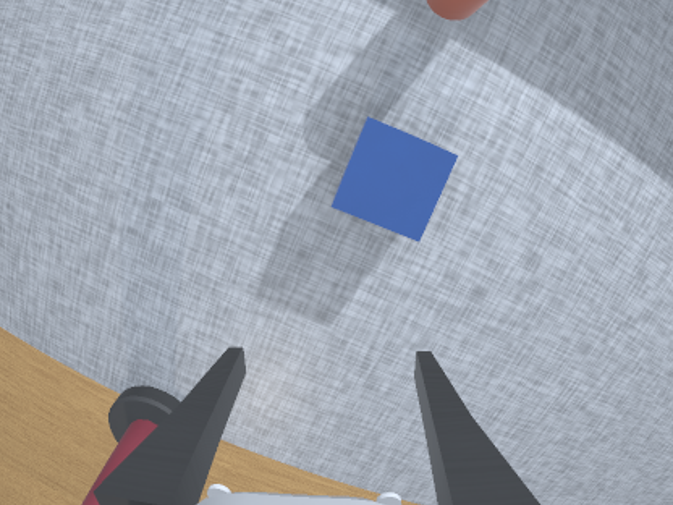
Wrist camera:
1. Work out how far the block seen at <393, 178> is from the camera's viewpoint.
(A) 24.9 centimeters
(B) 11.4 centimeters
A
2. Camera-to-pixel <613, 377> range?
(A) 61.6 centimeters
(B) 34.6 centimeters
B
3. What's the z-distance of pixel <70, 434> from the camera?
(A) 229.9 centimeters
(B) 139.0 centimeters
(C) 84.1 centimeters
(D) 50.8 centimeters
B
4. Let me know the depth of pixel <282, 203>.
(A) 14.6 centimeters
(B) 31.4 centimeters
B
